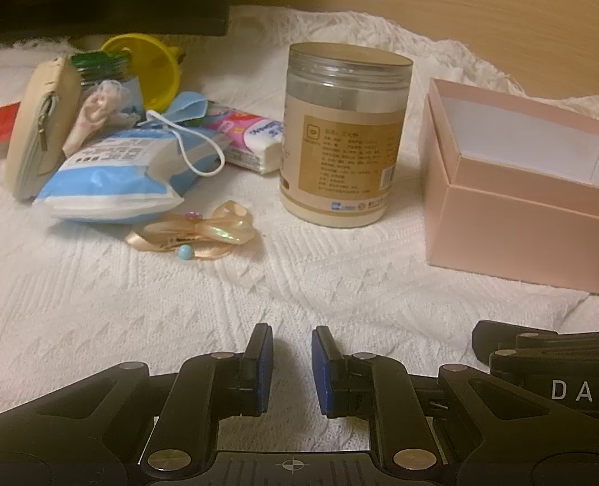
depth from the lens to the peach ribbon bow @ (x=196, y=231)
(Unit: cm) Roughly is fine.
Approximately 22 centimeters.
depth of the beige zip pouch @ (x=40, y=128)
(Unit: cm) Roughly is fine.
Approximately 21 centimeters.
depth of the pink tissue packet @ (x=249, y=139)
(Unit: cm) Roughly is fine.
Approximately 30 centimeters.
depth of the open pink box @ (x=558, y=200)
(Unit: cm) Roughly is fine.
Approximately 19 centimeters.
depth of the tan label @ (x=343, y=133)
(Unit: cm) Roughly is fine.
Approximately 22 centimeters.
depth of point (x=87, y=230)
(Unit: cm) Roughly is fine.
Approximately 23 centimeters.
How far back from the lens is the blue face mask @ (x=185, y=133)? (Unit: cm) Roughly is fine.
Approximately 24 centimeters.
